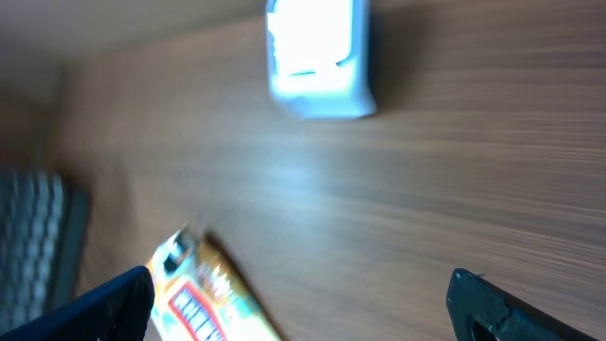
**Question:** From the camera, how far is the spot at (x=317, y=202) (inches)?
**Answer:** 13.0 in

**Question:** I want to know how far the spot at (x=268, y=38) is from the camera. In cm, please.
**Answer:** 41.0 cm

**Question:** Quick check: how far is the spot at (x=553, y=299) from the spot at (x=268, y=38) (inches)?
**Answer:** 15.7 in

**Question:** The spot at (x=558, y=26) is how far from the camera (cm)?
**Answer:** 24.6 cm

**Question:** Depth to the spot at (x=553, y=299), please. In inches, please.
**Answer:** 8.6 in

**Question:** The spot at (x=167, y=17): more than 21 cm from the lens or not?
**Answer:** yes

